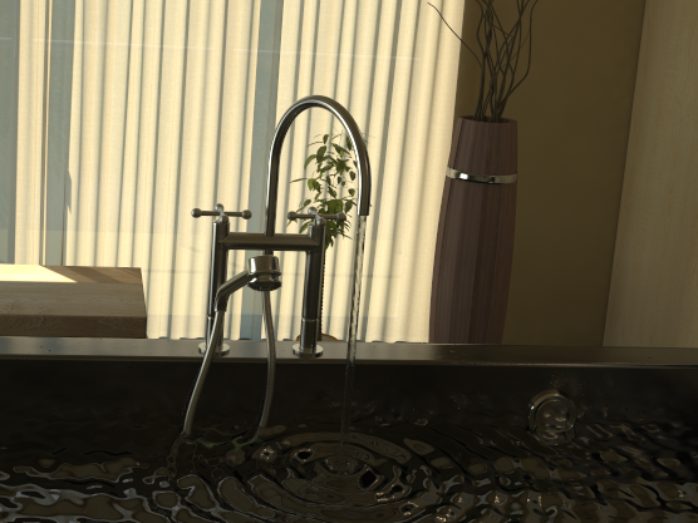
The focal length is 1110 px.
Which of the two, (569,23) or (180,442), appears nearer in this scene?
(180,442)

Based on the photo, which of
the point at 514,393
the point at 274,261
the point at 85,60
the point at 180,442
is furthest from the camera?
the point at 85,60

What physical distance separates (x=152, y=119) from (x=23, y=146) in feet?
1.53

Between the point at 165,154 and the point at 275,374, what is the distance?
2181 millimetres

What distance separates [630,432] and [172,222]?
2.32m

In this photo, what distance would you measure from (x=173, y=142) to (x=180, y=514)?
99.1 inches

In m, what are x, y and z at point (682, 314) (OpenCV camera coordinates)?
(1.13, 0.17, 3.97)

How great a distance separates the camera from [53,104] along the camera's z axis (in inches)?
150

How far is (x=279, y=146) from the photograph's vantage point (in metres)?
1.83

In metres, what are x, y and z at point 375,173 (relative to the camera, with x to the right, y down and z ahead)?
(0.10, -0.33, 4.14)

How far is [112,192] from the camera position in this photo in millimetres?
3949

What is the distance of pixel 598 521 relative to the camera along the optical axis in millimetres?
1706

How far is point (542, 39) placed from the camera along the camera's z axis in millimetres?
4168

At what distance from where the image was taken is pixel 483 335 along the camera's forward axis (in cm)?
355

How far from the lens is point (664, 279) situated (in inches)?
161

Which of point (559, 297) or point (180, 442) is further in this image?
point (559, 297)

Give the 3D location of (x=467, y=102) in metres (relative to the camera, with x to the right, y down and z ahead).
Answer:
(0.44, -0.59, 4.17)

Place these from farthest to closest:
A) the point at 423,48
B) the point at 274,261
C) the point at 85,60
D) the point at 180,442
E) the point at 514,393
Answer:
1. the point at 423,48
2. the point at 85,60
3. the point at 514,393
4. the point at 180,442
5. the point at 274,261

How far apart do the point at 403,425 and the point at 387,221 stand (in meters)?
2.26

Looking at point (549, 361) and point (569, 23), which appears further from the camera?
point (569, 23)

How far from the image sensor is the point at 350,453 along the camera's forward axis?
1850mm

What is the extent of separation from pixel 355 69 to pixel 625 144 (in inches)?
43.6

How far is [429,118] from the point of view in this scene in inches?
162
